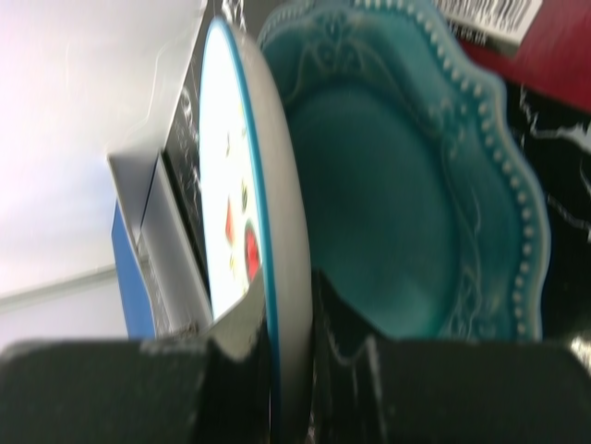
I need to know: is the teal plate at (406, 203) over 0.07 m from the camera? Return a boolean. true
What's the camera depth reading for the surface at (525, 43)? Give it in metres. 0.100
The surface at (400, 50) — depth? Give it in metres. 0.117
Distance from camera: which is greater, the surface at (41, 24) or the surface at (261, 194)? surface at (41, 24)
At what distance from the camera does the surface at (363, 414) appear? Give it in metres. 0.040
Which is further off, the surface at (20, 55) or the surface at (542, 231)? surface at (20, 55)
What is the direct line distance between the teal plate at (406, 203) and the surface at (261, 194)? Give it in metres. 0.077
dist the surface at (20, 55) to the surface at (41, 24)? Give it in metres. 0.035
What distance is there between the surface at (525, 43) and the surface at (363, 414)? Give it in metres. 0.109
